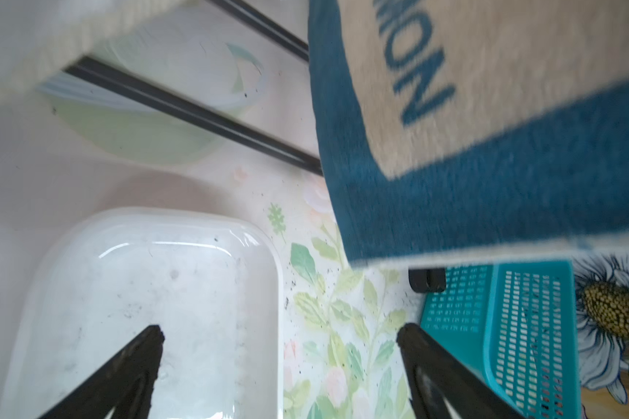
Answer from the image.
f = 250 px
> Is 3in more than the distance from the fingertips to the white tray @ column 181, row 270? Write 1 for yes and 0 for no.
0
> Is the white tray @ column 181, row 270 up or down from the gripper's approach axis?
down
